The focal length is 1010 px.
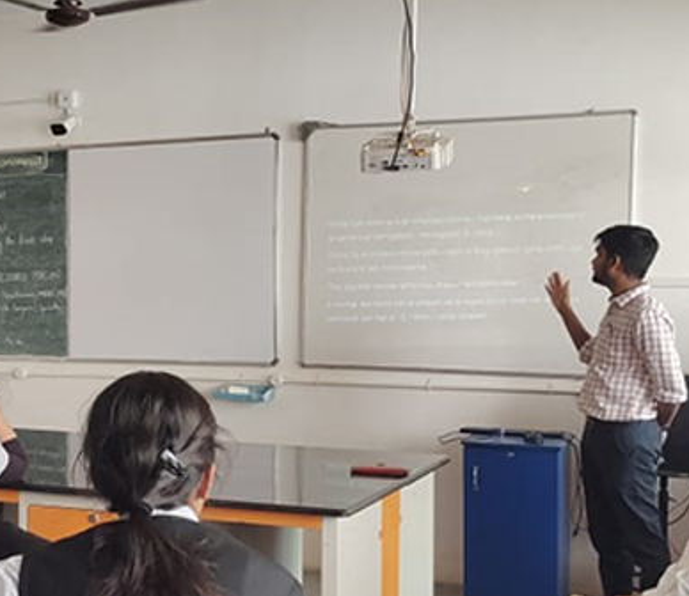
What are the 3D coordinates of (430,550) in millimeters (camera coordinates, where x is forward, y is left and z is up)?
(3010, -261, -766)

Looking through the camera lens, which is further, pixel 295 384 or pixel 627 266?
pixel 295 384

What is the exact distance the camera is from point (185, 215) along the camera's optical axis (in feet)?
16.9

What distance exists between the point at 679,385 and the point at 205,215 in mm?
2545

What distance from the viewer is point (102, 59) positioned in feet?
17.5

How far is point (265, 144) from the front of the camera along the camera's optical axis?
16.4ft

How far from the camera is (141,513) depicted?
53.9 inches

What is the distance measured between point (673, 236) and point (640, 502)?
1.25 metres

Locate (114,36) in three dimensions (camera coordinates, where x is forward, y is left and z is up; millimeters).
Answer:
(5302, 1195, 1359)

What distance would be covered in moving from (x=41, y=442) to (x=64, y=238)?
2.22 metres

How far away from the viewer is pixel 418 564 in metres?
2.88

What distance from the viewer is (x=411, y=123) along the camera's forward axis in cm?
338

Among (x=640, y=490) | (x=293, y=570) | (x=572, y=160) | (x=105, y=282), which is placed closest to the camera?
(x=293, y=570)

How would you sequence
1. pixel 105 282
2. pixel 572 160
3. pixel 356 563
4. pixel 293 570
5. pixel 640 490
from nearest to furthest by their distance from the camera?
pixel 356 563
pixel 293 570
pixel 640 490
pixel 572 160
pixel 105 282

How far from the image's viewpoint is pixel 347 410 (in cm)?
488

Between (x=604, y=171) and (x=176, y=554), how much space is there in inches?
138

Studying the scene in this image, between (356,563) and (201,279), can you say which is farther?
(201,279)

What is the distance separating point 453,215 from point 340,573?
2631 millimetres

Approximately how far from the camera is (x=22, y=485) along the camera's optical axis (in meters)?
2.70

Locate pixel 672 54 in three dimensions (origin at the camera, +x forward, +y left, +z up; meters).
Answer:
(4.38, -1.41, 1.05)

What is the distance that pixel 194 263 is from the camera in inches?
202

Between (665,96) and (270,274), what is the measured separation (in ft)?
6.57

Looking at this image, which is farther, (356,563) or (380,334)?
(380,334)
